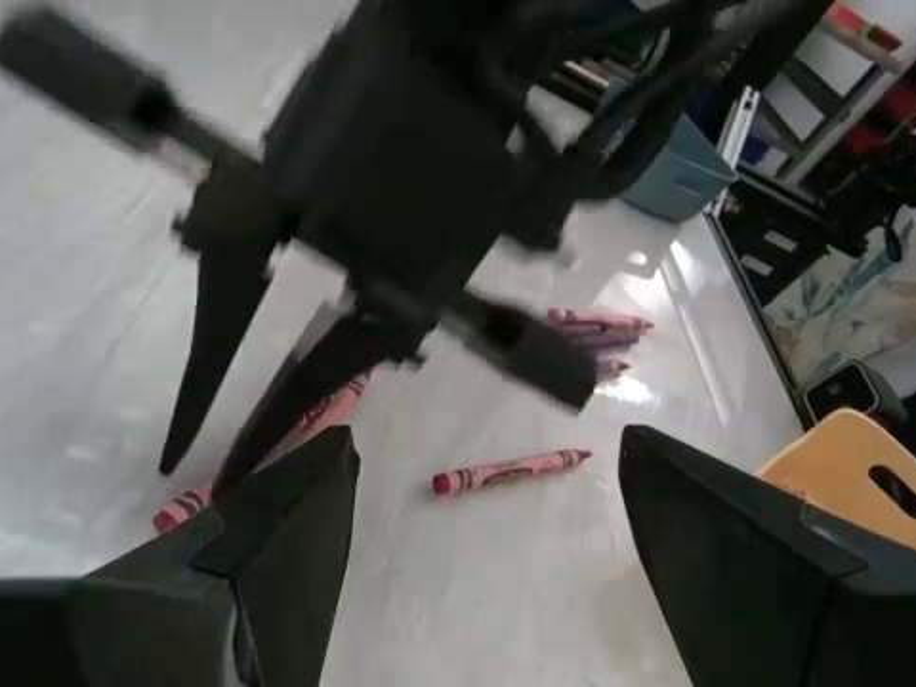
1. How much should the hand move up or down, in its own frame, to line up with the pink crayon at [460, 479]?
down 88 mm
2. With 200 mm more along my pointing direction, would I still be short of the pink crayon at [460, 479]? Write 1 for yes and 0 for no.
0
